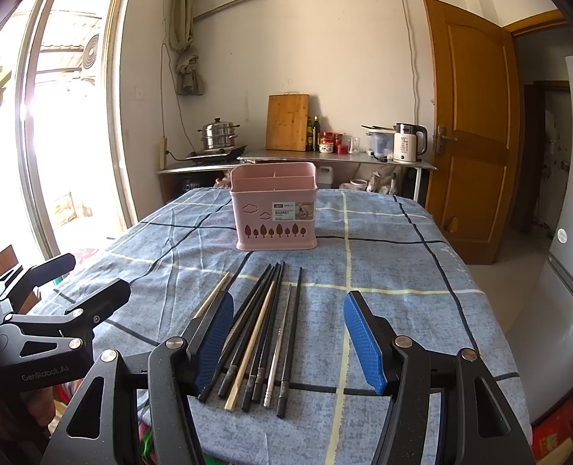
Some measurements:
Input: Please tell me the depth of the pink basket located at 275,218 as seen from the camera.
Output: 40.2 cm
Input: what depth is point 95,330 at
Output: 22.4 cm
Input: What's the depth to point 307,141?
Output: 164.3 cm
